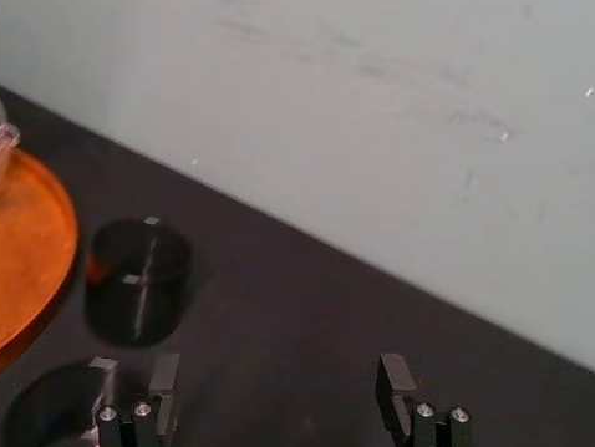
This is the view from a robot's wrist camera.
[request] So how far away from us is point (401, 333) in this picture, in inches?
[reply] Maybe 16.0 in.
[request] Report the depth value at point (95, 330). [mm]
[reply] Depth: 309 mm.
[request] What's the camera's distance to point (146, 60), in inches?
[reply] Point (146, 60) sits about 19.3 in away.
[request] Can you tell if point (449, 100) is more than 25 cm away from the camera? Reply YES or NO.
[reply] YES
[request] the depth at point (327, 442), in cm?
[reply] Roughly 29.8 cm.
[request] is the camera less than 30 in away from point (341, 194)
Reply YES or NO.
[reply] YES
